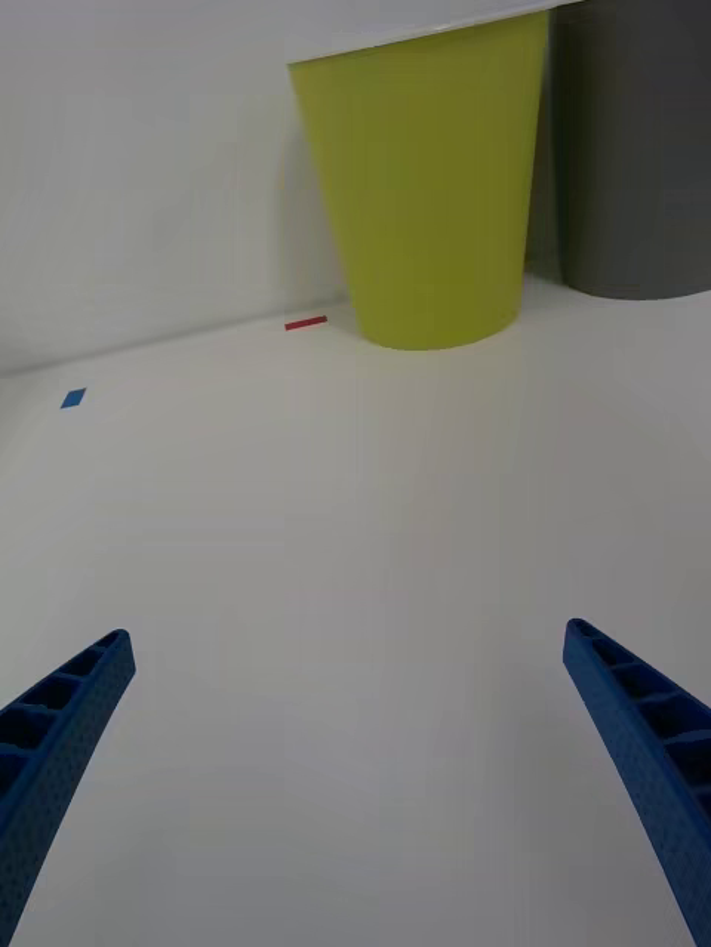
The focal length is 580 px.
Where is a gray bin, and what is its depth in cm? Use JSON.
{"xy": [639, 150], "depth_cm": 45.8}
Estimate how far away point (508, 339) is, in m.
0.514
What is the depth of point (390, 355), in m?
0.528
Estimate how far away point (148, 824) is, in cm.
23.1
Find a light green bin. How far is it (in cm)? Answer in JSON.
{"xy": [430, 194], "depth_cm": 43.7}
